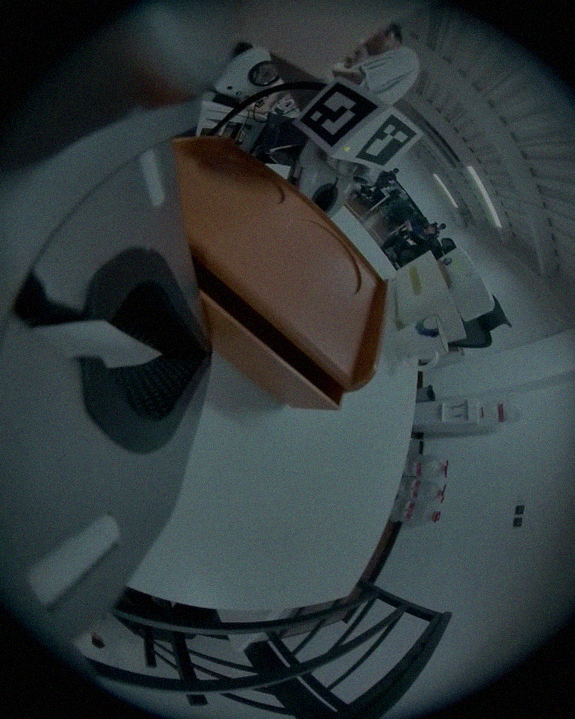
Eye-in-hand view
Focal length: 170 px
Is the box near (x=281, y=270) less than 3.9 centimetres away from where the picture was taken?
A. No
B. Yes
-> A
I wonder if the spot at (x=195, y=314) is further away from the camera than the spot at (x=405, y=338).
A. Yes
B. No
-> B
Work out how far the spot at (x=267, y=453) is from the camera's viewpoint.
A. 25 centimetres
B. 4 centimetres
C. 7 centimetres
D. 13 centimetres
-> D
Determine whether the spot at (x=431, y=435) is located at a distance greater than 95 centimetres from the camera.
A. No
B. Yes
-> B
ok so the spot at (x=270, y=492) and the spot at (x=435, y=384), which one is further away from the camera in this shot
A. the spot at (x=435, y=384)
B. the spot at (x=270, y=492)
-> A
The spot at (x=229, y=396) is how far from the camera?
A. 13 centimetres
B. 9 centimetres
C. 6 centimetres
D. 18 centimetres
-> A
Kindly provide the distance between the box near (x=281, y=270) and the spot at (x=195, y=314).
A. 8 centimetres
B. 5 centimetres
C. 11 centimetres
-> B
